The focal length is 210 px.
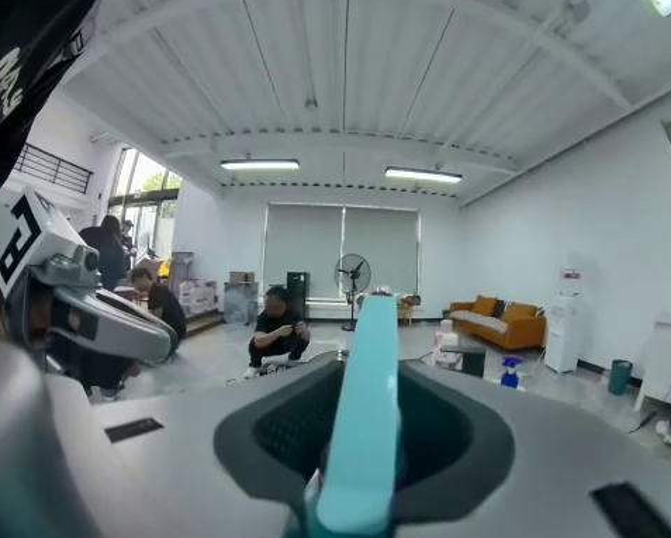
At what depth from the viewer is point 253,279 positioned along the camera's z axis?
4404 millimetres

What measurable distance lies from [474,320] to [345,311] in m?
2.389

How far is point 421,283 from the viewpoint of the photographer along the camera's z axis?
4267mm

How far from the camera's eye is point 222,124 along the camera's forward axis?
231.1 centimetres

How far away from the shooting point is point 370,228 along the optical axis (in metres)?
4.429

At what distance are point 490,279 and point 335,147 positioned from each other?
11.102 ft

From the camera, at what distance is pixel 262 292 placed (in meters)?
4.510

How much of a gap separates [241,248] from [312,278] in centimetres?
169.5

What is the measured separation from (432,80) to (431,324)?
403.2cm

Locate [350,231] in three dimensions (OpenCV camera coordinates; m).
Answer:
(0.318, -0.790, 4.446)

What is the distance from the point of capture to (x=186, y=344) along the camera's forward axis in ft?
8.550

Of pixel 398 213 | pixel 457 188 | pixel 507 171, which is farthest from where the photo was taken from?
pixel 398 213

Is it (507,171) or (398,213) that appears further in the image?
(398,213)

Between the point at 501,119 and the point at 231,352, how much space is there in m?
4.252

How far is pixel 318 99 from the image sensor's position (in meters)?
1.871

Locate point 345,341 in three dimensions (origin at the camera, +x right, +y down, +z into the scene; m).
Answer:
(0.135, 1.123, 3.215)

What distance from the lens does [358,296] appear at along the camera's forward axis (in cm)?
414.3

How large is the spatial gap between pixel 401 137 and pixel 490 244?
8.150ft

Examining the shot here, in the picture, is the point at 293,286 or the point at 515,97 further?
the point at 293,286

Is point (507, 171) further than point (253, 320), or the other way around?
point (253, 320)

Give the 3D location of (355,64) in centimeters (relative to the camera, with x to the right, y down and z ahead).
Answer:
(10.0, -175.9, 138.7)

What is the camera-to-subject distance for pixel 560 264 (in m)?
1.766

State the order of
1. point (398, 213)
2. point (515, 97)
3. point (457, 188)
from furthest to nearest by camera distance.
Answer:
1. point (398, 213)
2. point (457, 188)
3. point (515, 97)
